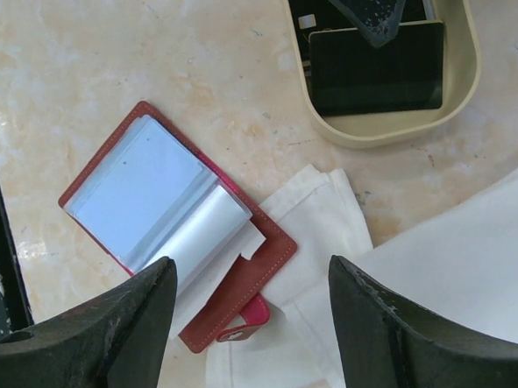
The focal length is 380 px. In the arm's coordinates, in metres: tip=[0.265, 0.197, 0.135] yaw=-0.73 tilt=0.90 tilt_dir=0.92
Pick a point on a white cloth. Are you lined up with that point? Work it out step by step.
White cloth: at (260, 367)
Where the gripper would land if it went straight down: (271, 247)
Gap right in the image ~ -0.007 m
Gap up in the image ~ -0.080 m
Image right, in the arm's axes = (cos(yaw), sin(yaw)) = (cos(-0.73), sin(-0.73)) = (0.745, -0.667)
Image up, in the arm's axes = (-sin(yaw), cos(yaw)) = (0.667, 0.745)
Move = gap right * image right + gap up * image up = -0.007 * (0.745, -0.667) + (-0.080) * (0.667, 0.745) = (-0.059, -0.055) m
New position = tip + move = (0.265, 0.197) + (-0.059, -0.055) = (0.206, 0.142) m
Distance to move = sqrt((-0.059)**2 + (-0.055)**2) = 0.081 m
Lined up (within 0.02 m)? 0.081 >= 0.02, so no
